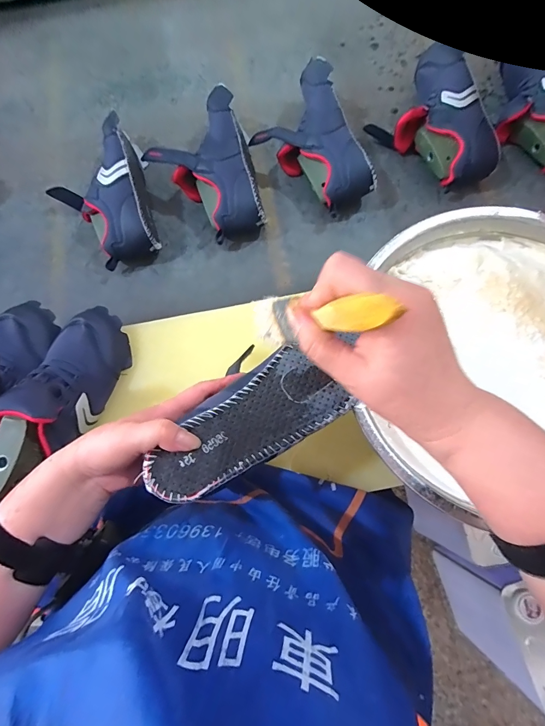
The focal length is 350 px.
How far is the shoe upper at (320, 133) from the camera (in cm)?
56.0
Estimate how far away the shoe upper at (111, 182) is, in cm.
54.6
